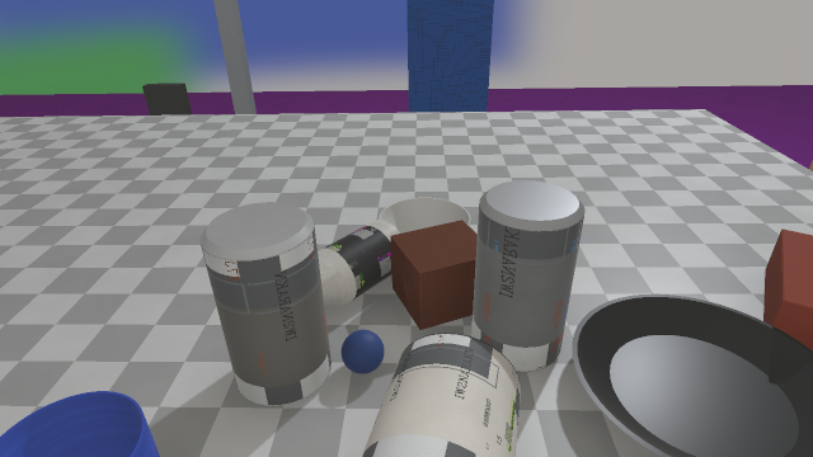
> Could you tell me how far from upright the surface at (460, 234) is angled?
90 deg.
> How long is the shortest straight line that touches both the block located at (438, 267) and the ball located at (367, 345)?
1.6 inches.
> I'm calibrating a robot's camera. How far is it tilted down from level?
29 deg.
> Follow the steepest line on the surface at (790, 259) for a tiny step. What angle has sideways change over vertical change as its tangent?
90 deg.
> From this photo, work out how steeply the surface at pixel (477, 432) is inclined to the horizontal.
30 deg.
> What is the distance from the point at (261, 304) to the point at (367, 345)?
3.4 inches.
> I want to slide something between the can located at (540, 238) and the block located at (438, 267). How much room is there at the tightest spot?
0.4 inches.
